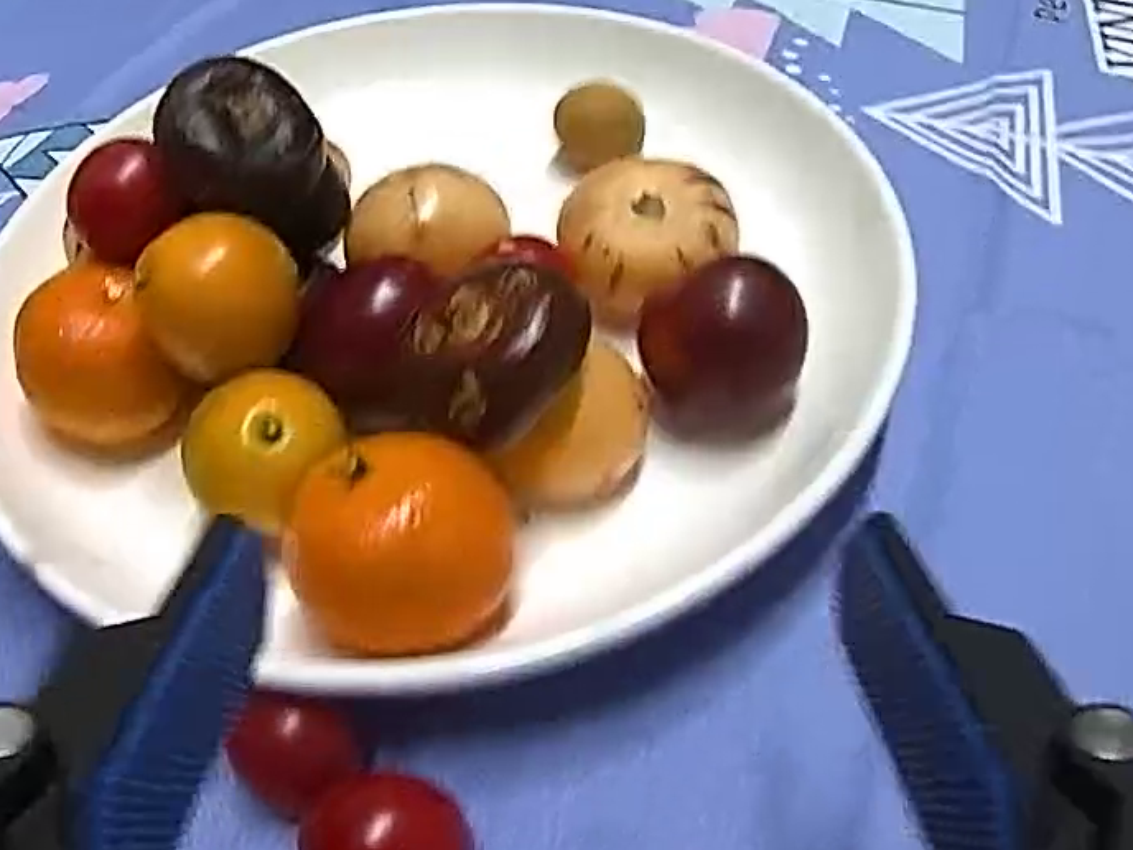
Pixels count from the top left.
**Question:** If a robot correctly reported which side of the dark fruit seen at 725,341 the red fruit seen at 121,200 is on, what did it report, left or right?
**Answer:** left

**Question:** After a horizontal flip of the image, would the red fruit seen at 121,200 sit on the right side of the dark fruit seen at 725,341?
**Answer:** yes

